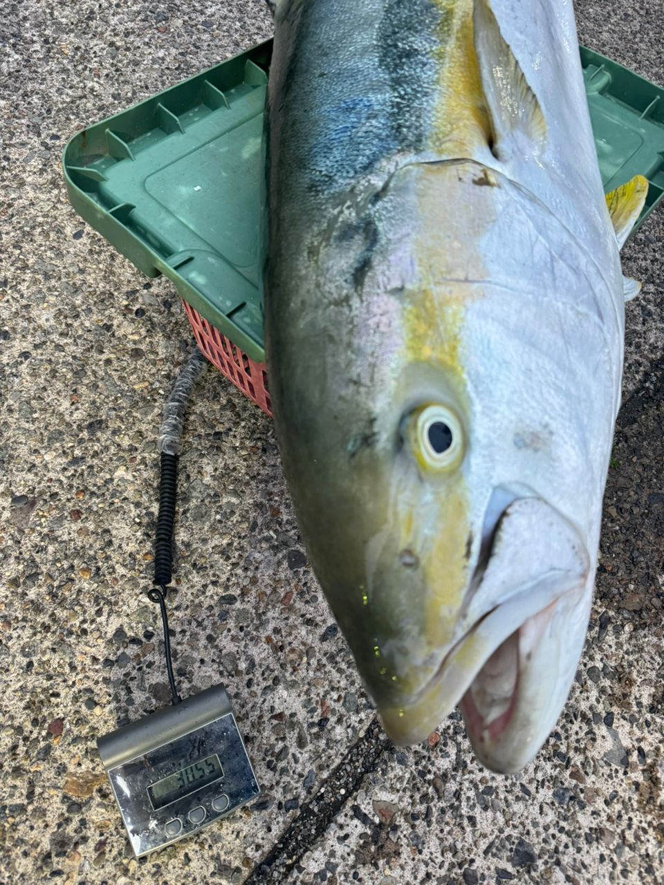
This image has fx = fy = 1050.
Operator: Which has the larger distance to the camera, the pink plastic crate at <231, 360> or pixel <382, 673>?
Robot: Farther: the pink plastic crate at <231, 360>
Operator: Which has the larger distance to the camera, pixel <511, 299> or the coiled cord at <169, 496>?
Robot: Farther: the coiled cord at <169, 496>
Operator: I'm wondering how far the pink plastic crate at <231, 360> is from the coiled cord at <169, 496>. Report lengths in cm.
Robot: Roughly 10.2cm in a straight line.
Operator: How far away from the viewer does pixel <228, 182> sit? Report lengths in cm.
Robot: Pixel <228, 182> sits about 70.4cm away.
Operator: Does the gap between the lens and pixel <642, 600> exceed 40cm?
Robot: Yes
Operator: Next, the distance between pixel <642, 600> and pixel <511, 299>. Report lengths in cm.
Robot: Around 29.1cm.
